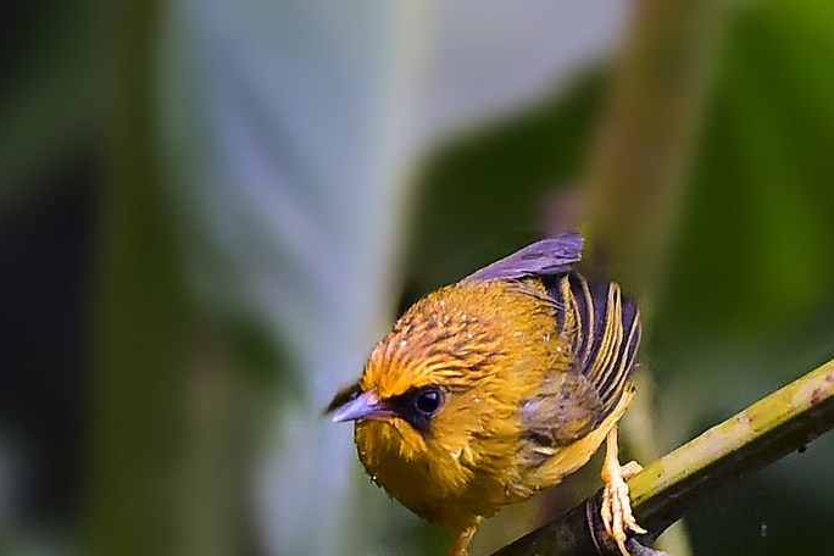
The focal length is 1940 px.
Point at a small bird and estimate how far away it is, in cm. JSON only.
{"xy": [498, 398], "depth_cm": 38.7}
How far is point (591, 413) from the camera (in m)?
0.39
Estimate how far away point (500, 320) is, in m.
0.39
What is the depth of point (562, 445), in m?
0.39
